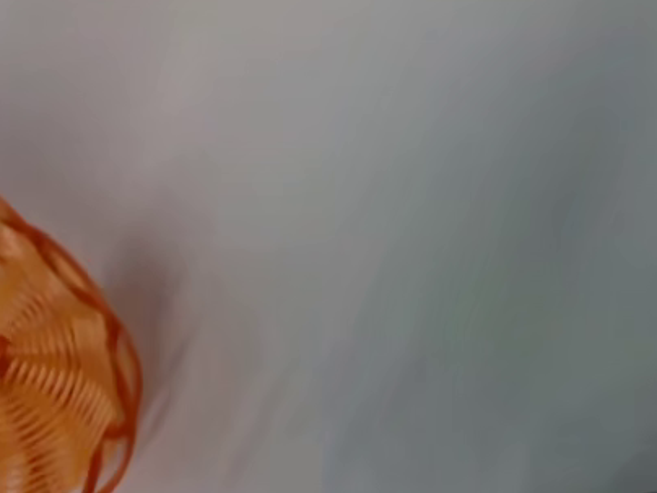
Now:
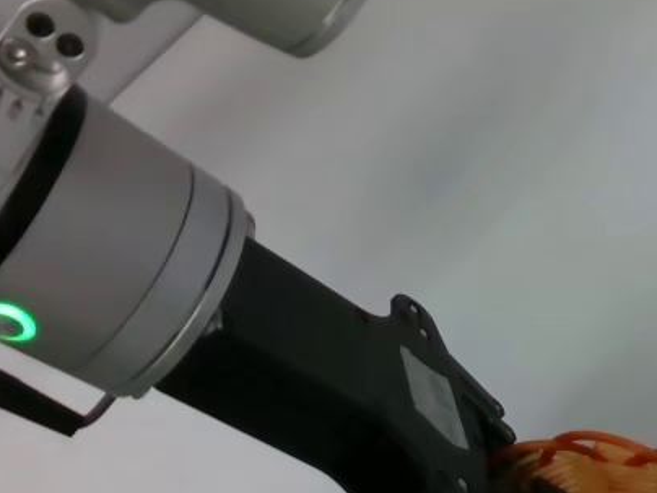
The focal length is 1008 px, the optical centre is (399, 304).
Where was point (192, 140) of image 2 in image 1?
out of view
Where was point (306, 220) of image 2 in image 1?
out of view
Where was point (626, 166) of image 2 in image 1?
out of view
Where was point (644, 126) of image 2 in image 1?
out of view
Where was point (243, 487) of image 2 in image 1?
out of view
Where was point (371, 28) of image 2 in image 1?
out of view
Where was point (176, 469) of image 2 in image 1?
out of view
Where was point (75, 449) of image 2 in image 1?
out of view
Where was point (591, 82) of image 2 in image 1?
out of view
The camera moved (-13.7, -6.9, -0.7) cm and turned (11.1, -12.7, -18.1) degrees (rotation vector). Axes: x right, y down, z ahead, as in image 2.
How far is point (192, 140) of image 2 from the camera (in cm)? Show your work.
In image 1: out of view, so can't triangulate
Estimated depth ≈ 56.6 cm
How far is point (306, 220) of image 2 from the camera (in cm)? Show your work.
In image 1: out of view, so can't triangulate
Estimated depth ≈ 51.4 cm
